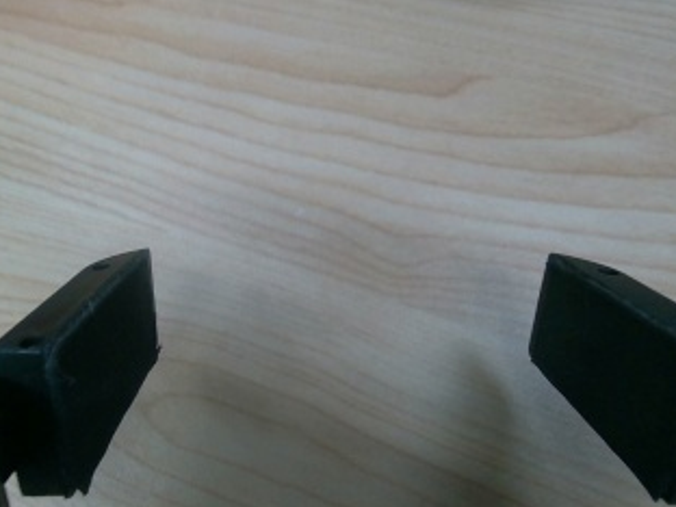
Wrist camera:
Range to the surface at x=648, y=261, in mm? That's 130 mm.
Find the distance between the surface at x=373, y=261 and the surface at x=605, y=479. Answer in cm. That's roughly 7.0 cm.
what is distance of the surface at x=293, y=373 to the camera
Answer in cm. Approximately 11.3 cm.
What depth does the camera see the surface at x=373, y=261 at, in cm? 12.7 cm from the camera.
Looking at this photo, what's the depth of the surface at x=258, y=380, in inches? It's 4.4 in away.
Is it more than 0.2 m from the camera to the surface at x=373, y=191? no
